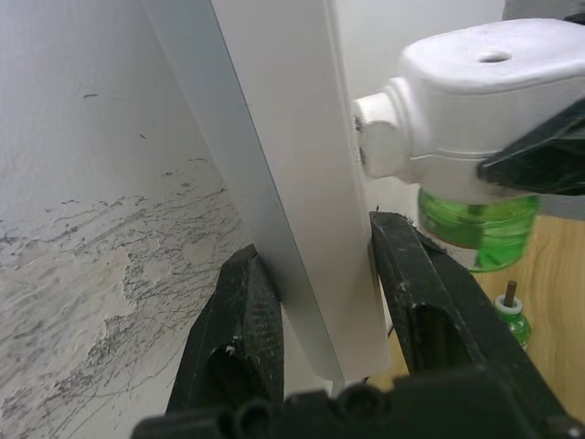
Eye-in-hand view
(1) For this image, determine the depth of the spot at (433, 155).
Solution: 108 mm
(2) Say the depth of the spot at (230, 293).
Solution: 77 mm
(3) From the camera's point of view, which is nearer: the wall at (82, 209) or the spot at (172, 411)?
Solution: The spot at (172, 411)
(4) Camera distance of the spot at (472, 101)?
Solution: 95 mm
(5) Roughly how much farther back than the spot at (285, 133) is the spot at (118, 388)?
Solution: 70 mm
(6) Please tell me the depth of the spot at (213, 72) as seen from the camera.
Solution: 66 mm
(7) Next, the distance between the spot at (118, 388) and the wall at (82, 209).
Solution: 74 mm
